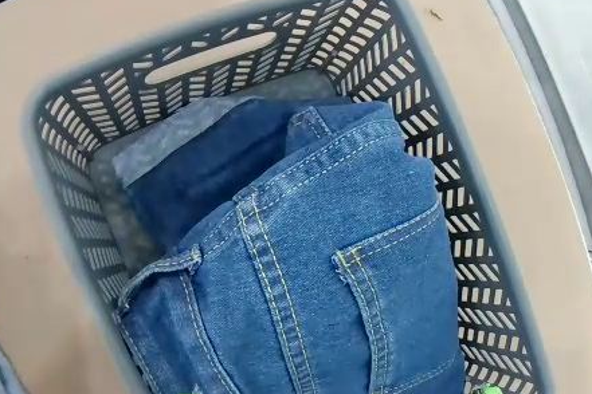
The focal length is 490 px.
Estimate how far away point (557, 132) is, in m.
1.574
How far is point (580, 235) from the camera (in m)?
0.461
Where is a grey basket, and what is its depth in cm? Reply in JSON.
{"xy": [351, 30], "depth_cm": 30.5}
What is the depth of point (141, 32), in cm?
33.1
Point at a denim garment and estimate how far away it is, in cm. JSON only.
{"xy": [300, 310], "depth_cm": 23.2}
